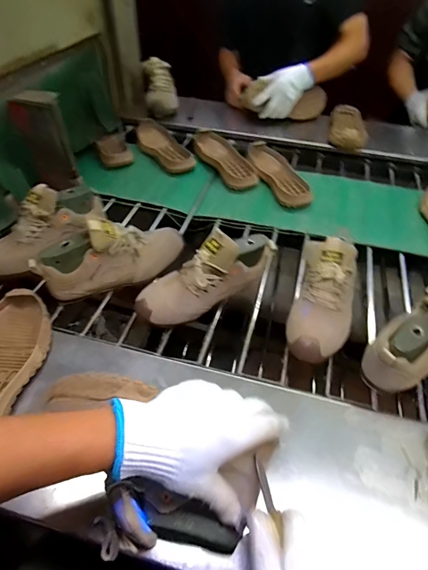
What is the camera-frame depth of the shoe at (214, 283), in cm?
60.9
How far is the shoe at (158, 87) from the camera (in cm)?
114.6
